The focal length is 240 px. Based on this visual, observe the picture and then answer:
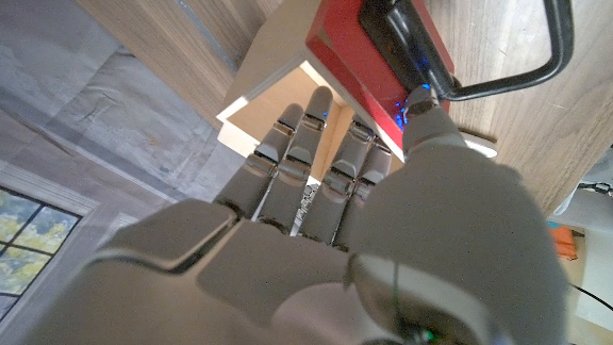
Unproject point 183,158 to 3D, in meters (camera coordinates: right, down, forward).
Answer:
(-0.298, -0.031, 0.607)

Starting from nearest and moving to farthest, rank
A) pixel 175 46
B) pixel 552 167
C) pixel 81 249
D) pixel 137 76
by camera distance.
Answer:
pixel 552 167 < pixel 175 46 < pixel 81 249 < pixel 137 76

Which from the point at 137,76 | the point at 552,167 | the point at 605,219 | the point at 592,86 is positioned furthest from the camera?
the point at 605,219

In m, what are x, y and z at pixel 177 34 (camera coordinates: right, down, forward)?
(-0.199, -0.198, 0.392)

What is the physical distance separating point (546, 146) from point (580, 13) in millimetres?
151

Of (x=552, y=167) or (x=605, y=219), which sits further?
(x=605, y=219)

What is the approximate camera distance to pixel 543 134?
24.8cm

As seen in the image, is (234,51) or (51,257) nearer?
(234,51)

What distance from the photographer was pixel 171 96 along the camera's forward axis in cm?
57.8

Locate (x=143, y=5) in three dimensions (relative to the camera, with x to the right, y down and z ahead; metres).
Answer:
(-0.236, -0.223, 0.371)

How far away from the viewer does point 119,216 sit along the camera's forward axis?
0.510 meters

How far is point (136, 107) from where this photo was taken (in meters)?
0.524

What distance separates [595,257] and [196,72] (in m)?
1.875

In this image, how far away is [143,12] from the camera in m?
0.384

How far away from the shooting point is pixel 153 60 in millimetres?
494

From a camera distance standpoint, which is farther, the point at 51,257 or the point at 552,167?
the point at 51,257

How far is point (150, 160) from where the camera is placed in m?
0.549

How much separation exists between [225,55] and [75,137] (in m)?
0.311

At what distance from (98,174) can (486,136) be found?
653mm

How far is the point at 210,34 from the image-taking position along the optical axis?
0.358m

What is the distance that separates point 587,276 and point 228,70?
1.828 m

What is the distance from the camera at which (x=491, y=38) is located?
0.651 ft

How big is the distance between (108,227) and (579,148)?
2.463 ft
